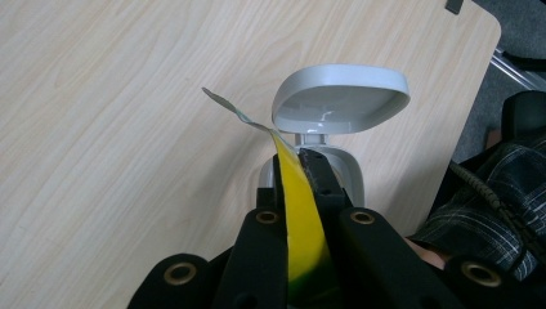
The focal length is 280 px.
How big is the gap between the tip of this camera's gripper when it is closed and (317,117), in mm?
92

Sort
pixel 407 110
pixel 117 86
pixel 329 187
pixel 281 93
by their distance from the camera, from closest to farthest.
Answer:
1. pixel 329 187
2. pixel 281 93
3. pixel 117 86
4. pixel 407 110

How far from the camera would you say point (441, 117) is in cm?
35.5

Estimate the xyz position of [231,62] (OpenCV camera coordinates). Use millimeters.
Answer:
(-46, -104, 316)

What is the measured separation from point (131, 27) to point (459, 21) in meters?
0.43

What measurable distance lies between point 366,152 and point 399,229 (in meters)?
0.10

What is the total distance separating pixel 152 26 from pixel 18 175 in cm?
19.8

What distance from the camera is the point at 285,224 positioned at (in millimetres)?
72

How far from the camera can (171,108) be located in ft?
0.97

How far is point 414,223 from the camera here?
324 millimetres

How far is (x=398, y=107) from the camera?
0.16 m

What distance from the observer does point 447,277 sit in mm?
56

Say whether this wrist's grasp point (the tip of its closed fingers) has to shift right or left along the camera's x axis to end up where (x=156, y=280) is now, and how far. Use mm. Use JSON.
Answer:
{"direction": "left", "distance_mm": 34}

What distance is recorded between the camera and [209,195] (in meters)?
0.29

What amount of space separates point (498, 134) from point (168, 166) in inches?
52.49

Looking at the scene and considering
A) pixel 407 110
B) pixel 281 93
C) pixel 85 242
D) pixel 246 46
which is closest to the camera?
pixel 281 93

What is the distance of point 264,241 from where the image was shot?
65mm

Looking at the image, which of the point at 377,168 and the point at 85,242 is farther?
the point at 377,168

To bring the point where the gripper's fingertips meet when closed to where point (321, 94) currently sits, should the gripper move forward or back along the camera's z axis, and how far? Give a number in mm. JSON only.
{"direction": "forward", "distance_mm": 47}

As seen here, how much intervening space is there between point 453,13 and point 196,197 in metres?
0.42

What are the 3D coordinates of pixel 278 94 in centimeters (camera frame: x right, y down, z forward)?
(0.4, -3.3, 15.6)

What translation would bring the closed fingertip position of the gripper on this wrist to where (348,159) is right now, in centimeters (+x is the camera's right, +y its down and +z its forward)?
(4.7, -0.3, 9.9)

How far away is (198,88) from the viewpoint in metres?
0.30

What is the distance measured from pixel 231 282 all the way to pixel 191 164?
0.25m

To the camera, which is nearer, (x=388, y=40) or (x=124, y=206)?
(x=124, y=206)

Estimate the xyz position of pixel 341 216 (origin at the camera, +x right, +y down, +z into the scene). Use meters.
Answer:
(0.018, 0.017, 0.073)
